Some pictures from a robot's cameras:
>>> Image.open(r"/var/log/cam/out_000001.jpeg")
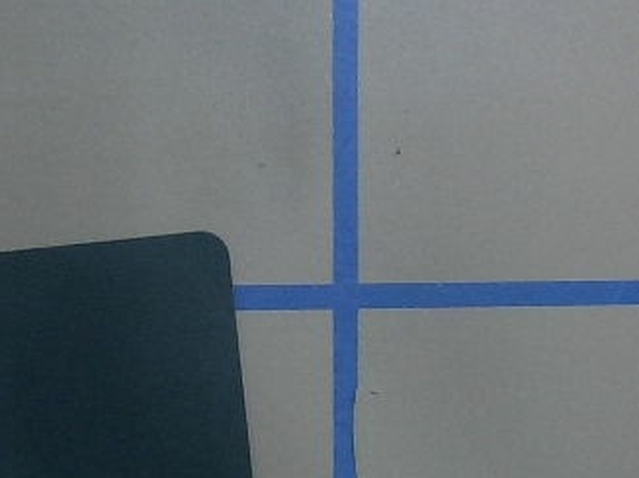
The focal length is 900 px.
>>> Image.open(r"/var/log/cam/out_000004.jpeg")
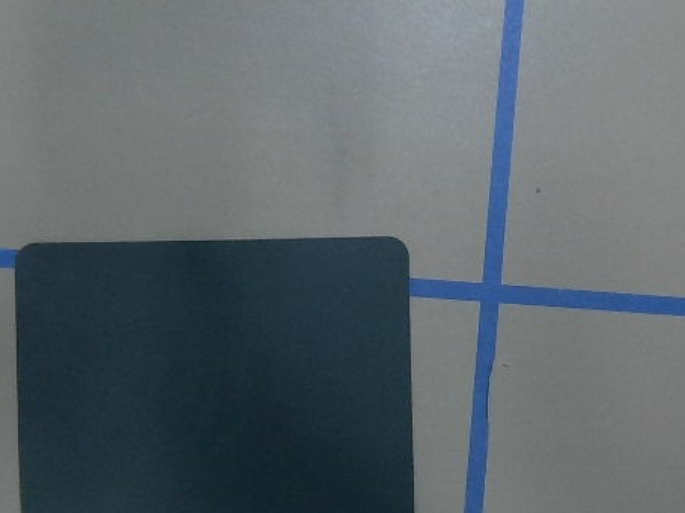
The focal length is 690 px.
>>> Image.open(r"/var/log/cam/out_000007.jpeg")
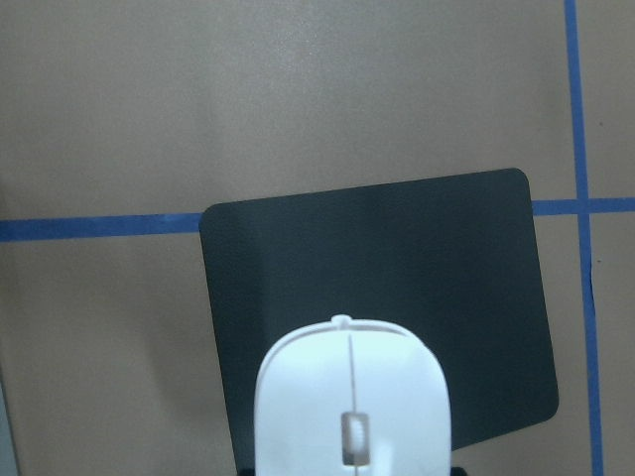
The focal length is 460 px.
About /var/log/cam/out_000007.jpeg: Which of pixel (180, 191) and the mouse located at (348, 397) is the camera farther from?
Pixel (180, 191).
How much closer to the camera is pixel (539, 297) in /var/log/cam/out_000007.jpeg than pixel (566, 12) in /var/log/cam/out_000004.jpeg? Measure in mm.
79 millimeters.
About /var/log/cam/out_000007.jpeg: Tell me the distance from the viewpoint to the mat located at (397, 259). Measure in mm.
271 millimeters.
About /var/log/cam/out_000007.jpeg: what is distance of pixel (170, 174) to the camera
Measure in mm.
235 millimeters.
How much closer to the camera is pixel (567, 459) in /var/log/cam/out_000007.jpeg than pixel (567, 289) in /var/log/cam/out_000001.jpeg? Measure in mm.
58 millimeters.
